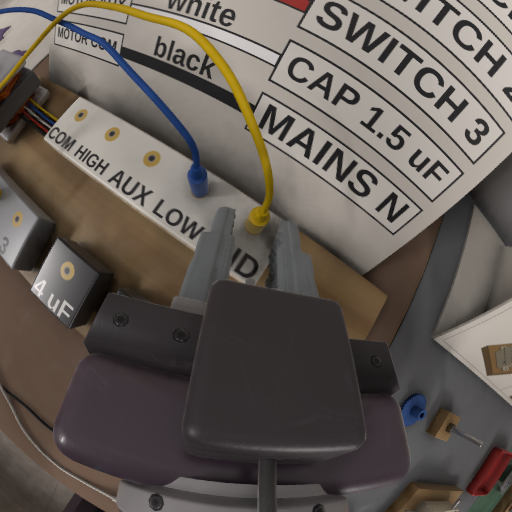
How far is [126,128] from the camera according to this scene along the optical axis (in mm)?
166

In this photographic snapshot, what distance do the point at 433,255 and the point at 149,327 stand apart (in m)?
0.28

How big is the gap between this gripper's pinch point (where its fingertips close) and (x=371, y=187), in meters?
0.09

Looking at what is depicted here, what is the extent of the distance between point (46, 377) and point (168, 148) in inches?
9.32

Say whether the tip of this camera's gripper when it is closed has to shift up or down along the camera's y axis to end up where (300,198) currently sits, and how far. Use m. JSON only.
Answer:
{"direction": "up", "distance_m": 0.030}

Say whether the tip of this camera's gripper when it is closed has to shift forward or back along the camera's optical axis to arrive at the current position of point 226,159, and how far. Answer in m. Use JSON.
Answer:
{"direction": "forward", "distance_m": 0.036}

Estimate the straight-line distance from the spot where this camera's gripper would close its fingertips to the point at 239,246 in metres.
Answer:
0.02

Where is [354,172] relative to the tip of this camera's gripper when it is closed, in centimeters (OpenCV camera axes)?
(6.7, -4.2, 0.1)

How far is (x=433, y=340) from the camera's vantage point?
22.9cm

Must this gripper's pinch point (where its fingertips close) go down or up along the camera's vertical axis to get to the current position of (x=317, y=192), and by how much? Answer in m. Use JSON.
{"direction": "up", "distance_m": 0.032}

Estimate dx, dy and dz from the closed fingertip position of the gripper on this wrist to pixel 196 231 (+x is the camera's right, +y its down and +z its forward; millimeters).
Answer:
(-37, -2, 7)

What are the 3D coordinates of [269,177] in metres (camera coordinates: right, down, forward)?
(0.006, -0.032, 0.104)

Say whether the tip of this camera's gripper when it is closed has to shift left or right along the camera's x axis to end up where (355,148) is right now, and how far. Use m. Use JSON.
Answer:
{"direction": "right", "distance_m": 0.065}

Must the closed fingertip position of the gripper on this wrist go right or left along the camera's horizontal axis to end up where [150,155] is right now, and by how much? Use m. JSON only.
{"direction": "left", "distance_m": 0.074}

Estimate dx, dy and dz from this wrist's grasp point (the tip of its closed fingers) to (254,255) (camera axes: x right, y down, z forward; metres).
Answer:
(0.001, 0.014, 0.011)

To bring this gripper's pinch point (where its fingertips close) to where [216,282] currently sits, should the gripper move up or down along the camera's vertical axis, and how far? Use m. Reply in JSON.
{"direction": "down", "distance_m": 0.020}

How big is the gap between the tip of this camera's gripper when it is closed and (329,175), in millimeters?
68

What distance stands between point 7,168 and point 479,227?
0.56m

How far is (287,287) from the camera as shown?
0.350ft

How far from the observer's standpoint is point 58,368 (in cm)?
17.5
